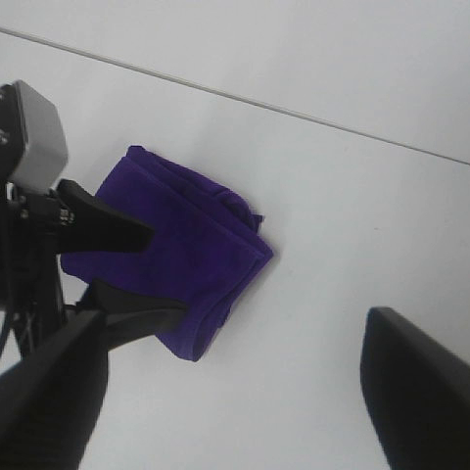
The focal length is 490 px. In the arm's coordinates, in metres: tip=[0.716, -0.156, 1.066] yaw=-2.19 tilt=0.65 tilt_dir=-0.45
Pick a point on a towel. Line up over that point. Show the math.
Towel: pixel (195, 246)
Spot straight below the gripper: (268, 352)
Gap right in the picture ≈ -0.061 m
Gap up in the picture ≈ 0.088 m
Picture right, in the arm's axes = (cos(yaw), sin(yaw)) = (cos(-2.19), sin(-2.19)) = (-0.580, -0.814)
Picture up, in the arm's axes = (-sin(yaw), cos(yaw)) = (0.814, -0.580)
Move = gap right * picture right + gap up * picture up = -0.061 * (-0.580, -0.814) + 0.088 * (0.814, -0.580) = (0.107, -0.001) m
Goal = tip + move = (0.716, -0.156) + (0.107, -0.001) = (0.823, -0.157) m
Distance to move = sqrt(0.107^2 + (-0.001)^2) = 0.107 m
Lined up before moving (within 0.02 m)? 0.107 >= 0.02, so no
